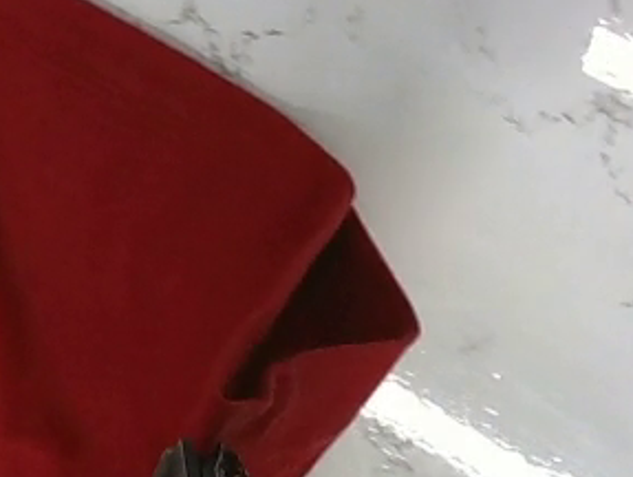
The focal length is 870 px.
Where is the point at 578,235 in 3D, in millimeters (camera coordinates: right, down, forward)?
(70, 0, 243)

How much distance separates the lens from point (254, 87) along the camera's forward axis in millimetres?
251

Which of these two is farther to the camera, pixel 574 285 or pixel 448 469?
pixel 448 469

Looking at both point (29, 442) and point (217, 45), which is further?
point (29, 442)

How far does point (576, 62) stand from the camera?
233mm

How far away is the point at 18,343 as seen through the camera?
28.3 centimetres

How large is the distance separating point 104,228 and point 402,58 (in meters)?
0.104

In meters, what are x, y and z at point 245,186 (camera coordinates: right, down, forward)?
(-0.021, -0.015, 0.257)

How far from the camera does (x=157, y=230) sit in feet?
0.874

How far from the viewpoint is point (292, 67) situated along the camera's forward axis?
0.811ft

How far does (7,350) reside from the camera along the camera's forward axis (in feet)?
0.927

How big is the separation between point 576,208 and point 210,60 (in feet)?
0.356

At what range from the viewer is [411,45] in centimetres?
24.0

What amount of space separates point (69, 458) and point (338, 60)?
162 mm

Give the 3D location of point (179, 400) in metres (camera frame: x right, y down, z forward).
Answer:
(-0.045, 0.054, 0.279)

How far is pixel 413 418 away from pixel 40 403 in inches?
4.99

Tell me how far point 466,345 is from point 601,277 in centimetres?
4.1

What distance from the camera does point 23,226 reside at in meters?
0.275

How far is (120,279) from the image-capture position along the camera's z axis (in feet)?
0.897

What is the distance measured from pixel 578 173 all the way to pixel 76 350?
16.5 cm

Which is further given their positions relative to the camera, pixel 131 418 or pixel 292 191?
pixel 131 418
